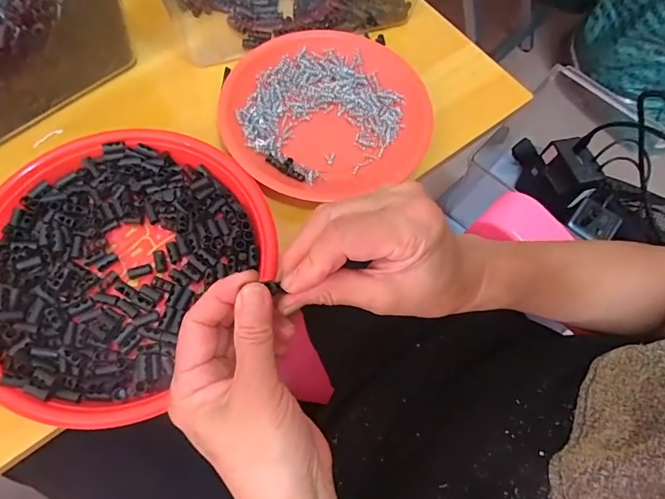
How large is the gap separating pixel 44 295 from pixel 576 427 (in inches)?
14.81

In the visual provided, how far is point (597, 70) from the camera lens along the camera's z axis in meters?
0.94

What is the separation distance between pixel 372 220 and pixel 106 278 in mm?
242

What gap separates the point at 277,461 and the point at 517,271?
0.609 ft

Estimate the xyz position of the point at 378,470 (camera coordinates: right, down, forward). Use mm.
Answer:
(31, 151, 295)

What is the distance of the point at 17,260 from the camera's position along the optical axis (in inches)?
13.26

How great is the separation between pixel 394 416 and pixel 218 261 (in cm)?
18.6

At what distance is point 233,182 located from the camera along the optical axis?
14.84 inches

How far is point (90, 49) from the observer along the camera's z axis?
391 mm

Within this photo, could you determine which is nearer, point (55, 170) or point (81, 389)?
point (81, 389)

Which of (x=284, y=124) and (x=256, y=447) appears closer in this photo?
(x=256, y=447)

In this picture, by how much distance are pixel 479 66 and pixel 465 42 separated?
33mm

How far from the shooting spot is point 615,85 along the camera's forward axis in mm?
910

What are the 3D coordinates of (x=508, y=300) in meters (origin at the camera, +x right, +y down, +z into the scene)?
(0.114, 0.033, 0.282)

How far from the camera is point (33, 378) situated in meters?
0.30

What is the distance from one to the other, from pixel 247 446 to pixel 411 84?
14.30 inches

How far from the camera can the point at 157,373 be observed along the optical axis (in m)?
0.32

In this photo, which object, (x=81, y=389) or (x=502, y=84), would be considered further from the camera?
(x=502, y=84)

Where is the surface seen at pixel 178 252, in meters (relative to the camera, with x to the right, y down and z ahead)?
(-0.129, 0.003, 0.360)

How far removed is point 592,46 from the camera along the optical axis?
3.034 ft

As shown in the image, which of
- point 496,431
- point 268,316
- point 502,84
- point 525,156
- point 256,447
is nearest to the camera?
point 256,447

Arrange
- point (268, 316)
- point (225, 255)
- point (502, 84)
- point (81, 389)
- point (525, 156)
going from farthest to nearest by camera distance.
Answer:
point (525, 156)
point (502, 84)
point (225, 255)
point (81, 389)
point (268, 316)

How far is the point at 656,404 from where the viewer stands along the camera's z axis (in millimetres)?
234
